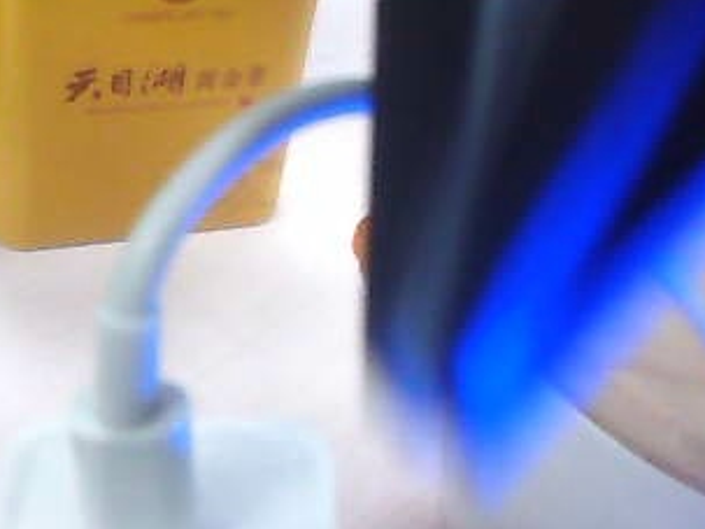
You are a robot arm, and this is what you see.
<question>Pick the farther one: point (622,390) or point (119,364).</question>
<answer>Point (622,390)</answer>
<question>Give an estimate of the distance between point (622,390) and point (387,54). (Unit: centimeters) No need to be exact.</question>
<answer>11 cm</answer>
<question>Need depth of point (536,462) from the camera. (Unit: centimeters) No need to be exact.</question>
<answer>19 cm</answer>
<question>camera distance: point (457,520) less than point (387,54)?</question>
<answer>No</answer>
